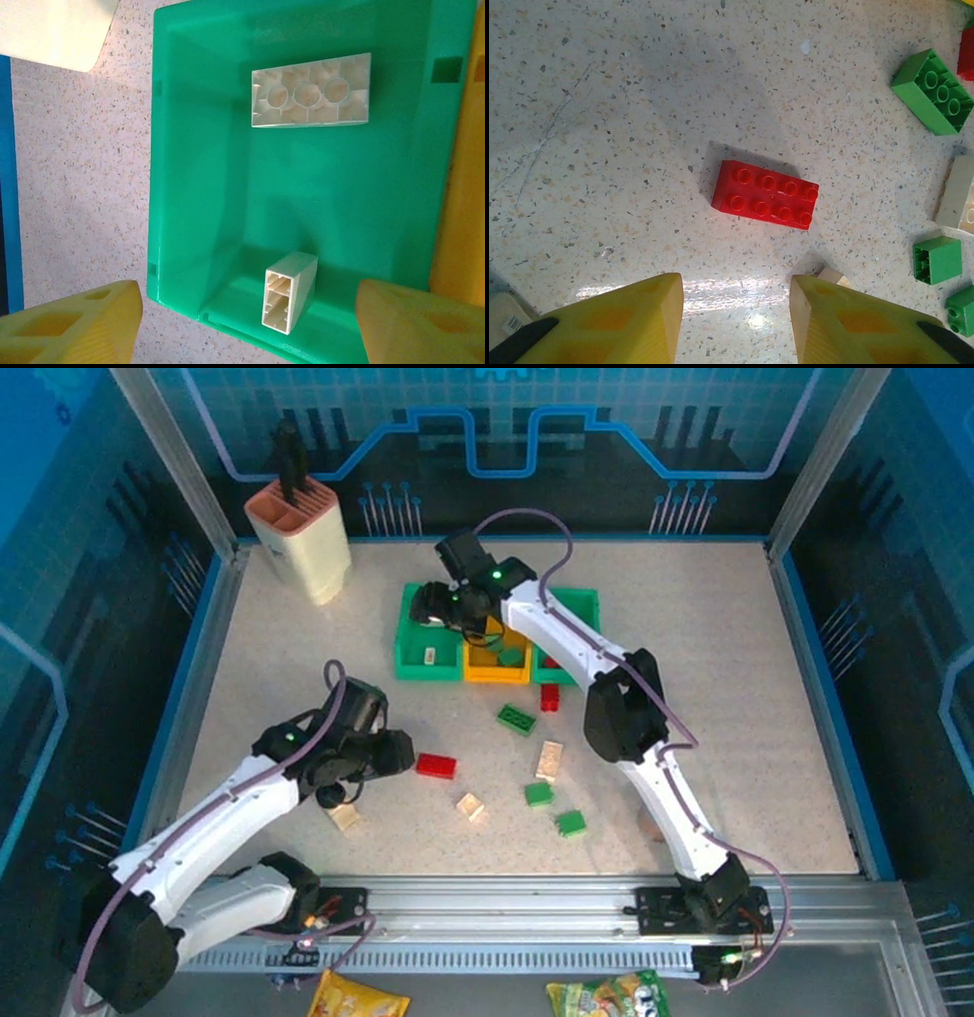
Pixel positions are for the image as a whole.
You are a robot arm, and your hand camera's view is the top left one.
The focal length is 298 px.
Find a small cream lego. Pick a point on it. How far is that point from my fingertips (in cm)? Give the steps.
Where the fingertips would meet: at (247, 295), depth ≈ 9.3 cm
Small cream lego: at (290, 292), depth ≈ 15.0 cm
Forward = object depth - fingertip depth = 15.0 - 9.3 = 5.7 cm
Right of the fingertips ≈ 2.2 cm
Down from the fingertips ≈ 2.0 cm
Distance = √(forward² + right² + down²) = √(5.7² + 2.2² + 2.0²) = 6.4 cm
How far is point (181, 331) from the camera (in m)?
0.256
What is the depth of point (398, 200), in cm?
15.6
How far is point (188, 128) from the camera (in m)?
0.149
